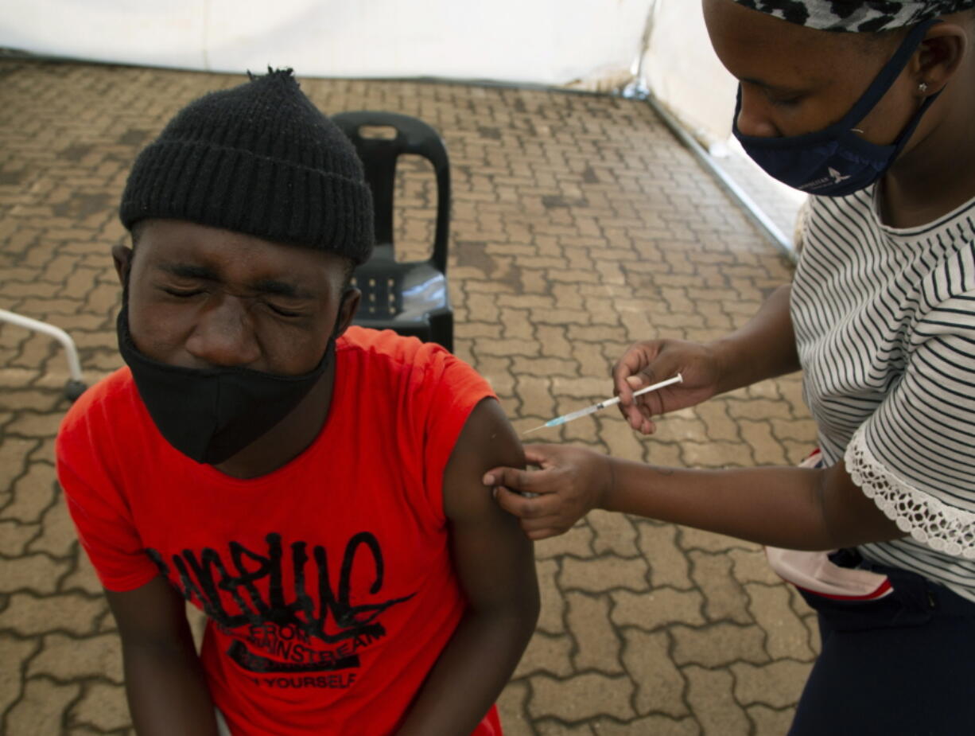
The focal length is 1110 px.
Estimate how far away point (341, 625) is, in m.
1.087
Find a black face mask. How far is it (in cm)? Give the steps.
Position in the image: (214, 400)
Edges: (136, 387), (292, 408)
Size in pixels = sqrt((292 - 136)^2 + (408 - 387)^2) = 157 px
Physical size ≈ 13.6 cm
Distance = focal length * physical size / size in pixels = 1110 * 13.6 / 157 = 96.2 cm
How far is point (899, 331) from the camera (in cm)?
101.2
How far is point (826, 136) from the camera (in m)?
0.952
